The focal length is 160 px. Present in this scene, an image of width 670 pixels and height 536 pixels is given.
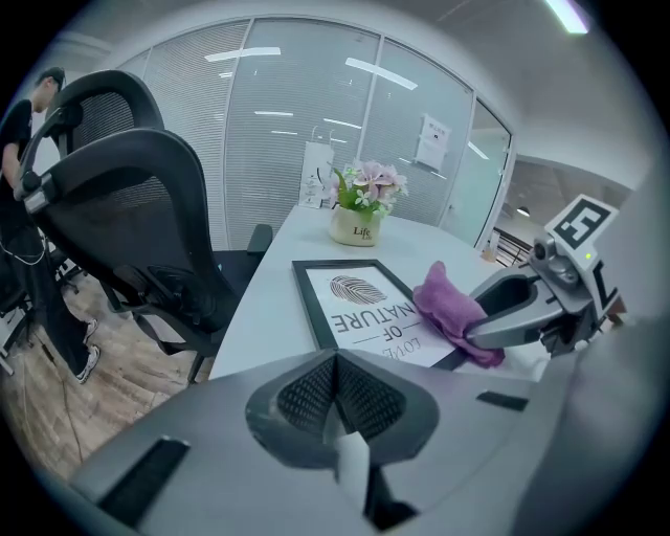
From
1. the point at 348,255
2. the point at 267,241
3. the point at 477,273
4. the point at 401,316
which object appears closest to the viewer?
the point at 401,316

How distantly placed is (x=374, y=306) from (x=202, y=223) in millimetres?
265

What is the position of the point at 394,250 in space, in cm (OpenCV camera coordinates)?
(15.0, -4.9, 38.5)

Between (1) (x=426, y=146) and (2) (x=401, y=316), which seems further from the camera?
(1) (x=426, y=146)

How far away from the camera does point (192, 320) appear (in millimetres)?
379

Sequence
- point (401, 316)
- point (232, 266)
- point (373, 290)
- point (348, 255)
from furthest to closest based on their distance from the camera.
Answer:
point (232, 266), point (348, 255), point (373, 290), point (401, 316)

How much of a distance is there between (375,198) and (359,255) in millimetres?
119

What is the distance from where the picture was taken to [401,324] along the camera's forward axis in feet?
0.536

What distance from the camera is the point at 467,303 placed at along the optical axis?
13.2cm

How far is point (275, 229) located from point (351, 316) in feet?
4.781

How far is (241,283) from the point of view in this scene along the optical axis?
1.976ft

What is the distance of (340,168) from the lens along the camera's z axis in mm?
1198

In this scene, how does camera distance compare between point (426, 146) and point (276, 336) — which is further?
point (426, 146)

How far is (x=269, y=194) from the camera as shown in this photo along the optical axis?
1248mm

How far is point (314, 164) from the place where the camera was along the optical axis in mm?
603

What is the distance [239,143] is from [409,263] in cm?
153.7

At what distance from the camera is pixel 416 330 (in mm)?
158

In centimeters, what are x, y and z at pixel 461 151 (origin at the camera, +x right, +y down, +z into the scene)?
(133.1, -125.4, 116.0)

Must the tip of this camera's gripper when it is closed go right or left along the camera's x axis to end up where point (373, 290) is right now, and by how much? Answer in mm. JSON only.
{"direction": "right", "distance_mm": 44}

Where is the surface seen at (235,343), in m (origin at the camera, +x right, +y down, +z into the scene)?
(-0.086, 0.064, 0.116)

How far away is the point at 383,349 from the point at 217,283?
0.397 m

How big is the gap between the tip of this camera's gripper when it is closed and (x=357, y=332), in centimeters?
3.8

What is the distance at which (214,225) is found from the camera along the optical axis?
1285 millimetres

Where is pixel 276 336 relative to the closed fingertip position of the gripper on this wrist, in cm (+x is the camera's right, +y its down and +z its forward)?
(-6.0, 0.7, 2.2)

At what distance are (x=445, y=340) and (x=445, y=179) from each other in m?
1.861

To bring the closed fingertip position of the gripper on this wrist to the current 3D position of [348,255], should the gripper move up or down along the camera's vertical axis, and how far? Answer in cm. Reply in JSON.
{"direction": "up", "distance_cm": 8.1}

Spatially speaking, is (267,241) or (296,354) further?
(267,241)
